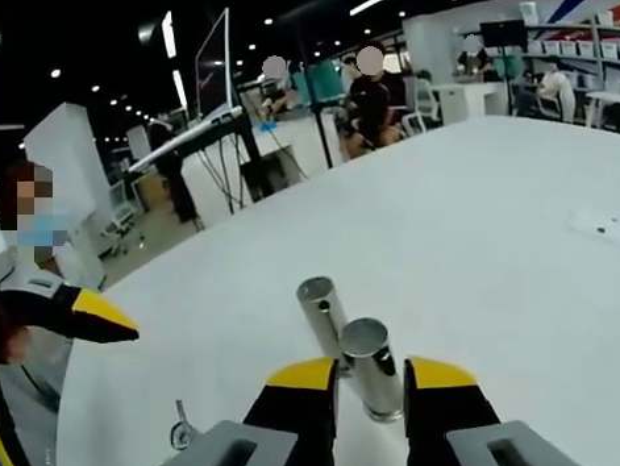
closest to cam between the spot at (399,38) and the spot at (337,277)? spot at (337,277)
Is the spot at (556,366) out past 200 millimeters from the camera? no
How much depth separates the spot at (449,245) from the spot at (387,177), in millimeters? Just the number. 200
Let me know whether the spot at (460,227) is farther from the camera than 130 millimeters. yes
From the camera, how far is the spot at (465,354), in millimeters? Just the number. 135
